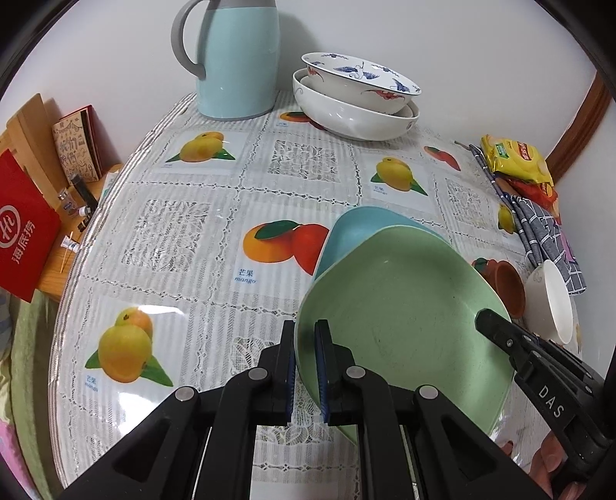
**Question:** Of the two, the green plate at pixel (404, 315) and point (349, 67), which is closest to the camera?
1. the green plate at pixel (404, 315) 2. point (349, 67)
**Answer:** 1. the green plate at pixel (404, 315)

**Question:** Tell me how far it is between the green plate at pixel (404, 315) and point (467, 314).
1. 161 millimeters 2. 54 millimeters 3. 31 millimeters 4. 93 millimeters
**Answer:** 2. 54 millimeters

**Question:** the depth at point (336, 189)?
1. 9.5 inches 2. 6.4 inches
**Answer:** 1. 9.5 inches

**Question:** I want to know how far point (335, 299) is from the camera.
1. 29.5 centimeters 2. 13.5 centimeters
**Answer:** 2. 13.5 centimeters

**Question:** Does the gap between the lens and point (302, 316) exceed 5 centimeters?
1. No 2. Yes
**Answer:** 2. Yes

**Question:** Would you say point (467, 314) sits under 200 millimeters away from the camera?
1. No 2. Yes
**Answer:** 2. Yes

